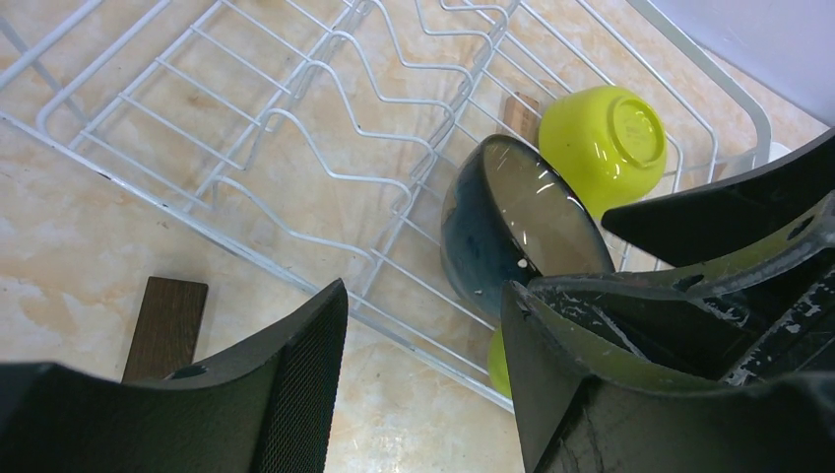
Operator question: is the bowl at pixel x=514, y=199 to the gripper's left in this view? Nope.
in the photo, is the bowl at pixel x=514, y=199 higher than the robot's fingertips Yep.
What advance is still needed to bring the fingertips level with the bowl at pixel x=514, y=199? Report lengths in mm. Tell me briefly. Looking down the gripper's axis, the fingertips are behind the bowl at pixel x=514, y=199 by 122mm.
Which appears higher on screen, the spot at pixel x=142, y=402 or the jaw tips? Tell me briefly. The jaw tips are higher in the image.
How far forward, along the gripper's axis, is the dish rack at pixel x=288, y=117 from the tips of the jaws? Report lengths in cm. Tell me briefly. The gripper's remaining advance to be level with the dish rack at pixel x=288, y=117 is 17cm.
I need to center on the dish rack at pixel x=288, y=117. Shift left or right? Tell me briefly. Horizontally, the dish rack at pixel x=288, y=117 is offset from the gripper to the left.
